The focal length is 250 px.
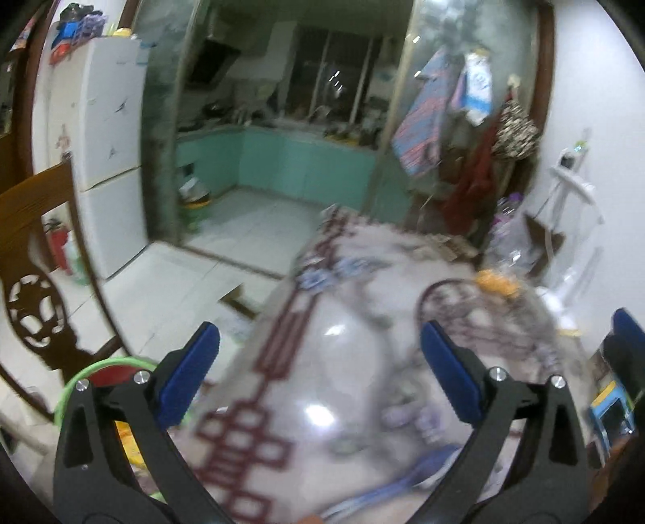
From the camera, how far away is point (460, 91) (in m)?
0.817

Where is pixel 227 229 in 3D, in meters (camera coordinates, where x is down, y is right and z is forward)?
(-0.199, -0.776, 1.954)

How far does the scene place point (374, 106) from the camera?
253.7 centimetres

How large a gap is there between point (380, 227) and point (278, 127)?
2.481 meters

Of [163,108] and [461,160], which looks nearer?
[461,160]

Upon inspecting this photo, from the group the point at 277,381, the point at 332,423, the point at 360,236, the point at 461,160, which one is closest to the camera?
the point at 332,423

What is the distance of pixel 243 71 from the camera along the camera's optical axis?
2.503 metres

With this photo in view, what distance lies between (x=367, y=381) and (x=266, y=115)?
325.2 centimetres

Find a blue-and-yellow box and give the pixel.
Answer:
[611, 407]

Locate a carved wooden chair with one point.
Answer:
[36, 250]

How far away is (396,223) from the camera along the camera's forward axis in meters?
1.319

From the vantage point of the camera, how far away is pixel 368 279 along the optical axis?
0.486 metres

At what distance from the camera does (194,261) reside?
1530mm

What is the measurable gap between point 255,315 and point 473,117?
51.56 inches

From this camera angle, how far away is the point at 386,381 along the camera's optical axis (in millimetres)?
293

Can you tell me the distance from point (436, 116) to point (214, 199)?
222.2cm

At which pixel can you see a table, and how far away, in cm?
(347, 363), 30.9 cm

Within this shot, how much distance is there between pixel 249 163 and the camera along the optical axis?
2636 millimetres

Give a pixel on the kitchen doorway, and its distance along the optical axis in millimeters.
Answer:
(274,161), 2594 millimeters

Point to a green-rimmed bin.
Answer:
(101, 369)

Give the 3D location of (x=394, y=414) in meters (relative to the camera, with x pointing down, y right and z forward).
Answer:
(0.198, 0.089, 0.248)

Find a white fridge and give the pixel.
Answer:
(105, 141)

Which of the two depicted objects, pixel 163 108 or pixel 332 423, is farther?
pixel 163 108
